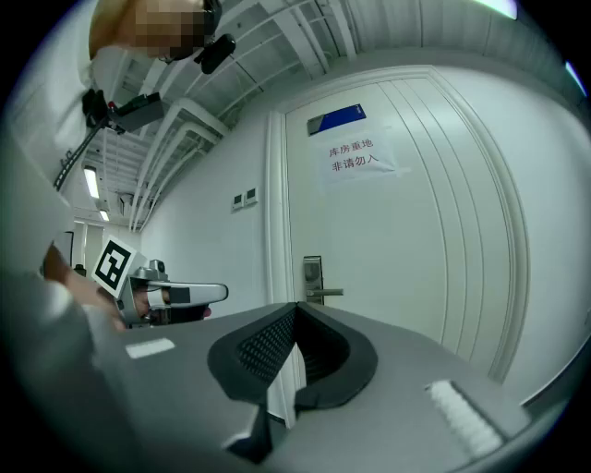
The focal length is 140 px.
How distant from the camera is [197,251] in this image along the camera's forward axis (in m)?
0.94

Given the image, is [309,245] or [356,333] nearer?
[356,333]

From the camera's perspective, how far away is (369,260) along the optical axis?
433mm

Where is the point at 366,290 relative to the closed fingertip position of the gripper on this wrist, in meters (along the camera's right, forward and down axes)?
(0.242, 0.319, 0.136)

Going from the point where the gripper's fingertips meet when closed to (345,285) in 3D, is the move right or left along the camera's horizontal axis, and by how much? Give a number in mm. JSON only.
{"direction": "right", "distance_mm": 180}

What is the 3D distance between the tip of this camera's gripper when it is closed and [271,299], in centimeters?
52.0

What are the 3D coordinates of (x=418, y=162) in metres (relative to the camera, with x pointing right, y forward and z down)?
(0.435, 0.369, -0.260)

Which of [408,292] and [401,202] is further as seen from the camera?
[401,202]

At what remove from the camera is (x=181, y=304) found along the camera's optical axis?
12.3 centimetres

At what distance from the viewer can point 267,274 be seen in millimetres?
584

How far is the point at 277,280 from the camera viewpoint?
0.57 meters

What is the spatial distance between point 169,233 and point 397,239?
82.79 inches

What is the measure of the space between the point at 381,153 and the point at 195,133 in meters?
1.58

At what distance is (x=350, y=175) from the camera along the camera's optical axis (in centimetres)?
49.0

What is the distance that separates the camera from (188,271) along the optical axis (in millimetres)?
993

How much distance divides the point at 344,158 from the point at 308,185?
0.607 ft

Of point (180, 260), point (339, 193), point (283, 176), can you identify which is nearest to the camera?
point (339, 193)

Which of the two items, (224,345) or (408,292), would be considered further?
(408,292)

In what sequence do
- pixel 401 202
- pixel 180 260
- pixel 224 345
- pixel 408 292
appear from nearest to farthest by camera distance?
pixel 224 345 → pixel 408 292 → pixel 401 202 → pixel 180 260

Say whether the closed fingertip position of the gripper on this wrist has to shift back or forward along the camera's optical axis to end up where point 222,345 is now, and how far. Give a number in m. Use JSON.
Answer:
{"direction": "back", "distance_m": 0.058}

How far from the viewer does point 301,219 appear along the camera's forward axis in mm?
568

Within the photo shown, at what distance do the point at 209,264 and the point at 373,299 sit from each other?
957 mm

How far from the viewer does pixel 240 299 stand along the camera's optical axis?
0.68 metres

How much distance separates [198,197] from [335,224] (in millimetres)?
1172

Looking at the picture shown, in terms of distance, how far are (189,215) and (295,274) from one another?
115.0 centimetres

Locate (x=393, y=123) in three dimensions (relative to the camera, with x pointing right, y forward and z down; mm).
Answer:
(401, 413, -461)

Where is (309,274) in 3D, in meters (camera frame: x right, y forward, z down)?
(0.050, 0.519, 0.153)
